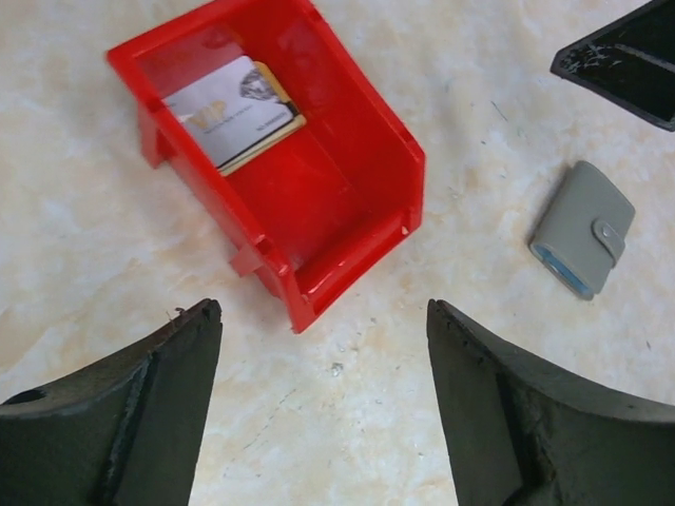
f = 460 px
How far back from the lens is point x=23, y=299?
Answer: 25.2 cm.
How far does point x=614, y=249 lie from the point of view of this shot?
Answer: 40.6 cm.
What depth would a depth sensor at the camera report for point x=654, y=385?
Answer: 42.9 cm.
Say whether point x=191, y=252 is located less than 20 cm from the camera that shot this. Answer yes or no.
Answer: No.
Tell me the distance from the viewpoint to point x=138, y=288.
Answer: 27.7 cm.
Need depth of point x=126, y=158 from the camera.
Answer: 28.6 cm.
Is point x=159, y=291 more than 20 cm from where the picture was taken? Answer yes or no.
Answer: Yes.
